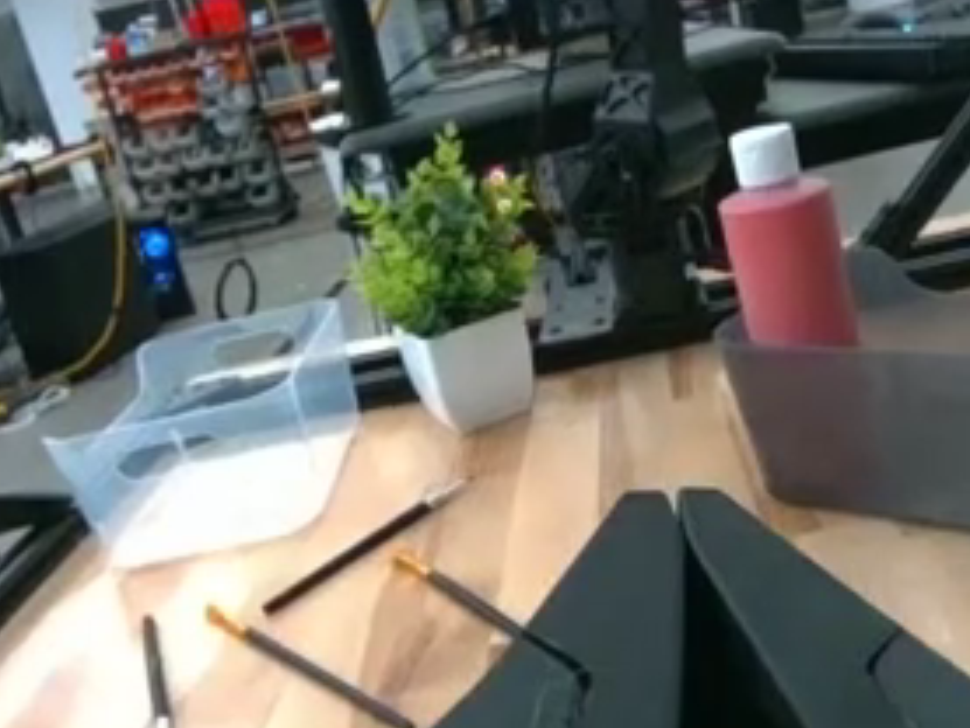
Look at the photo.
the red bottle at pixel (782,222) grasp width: 5 centimeters.
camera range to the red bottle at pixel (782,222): 50 centimeters.
